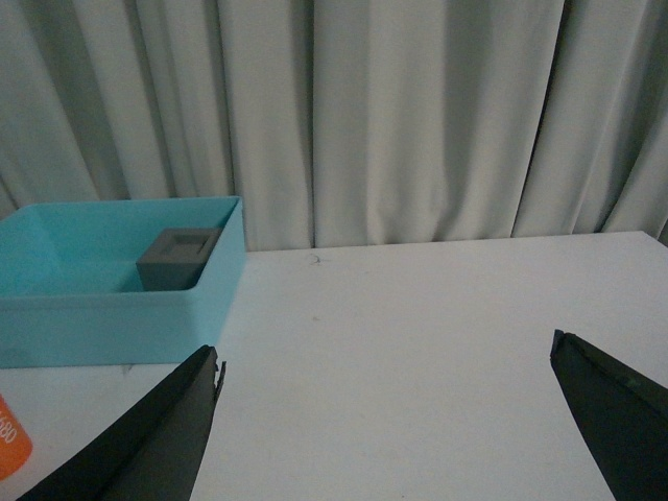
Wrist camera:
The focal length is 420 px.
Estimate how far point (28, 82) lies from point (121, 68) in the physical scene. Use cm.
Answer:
about 11.6cm
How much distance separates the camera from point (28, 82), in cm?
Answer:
about 50.2cm
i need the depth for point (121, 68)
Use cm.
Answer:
about 50.0cm
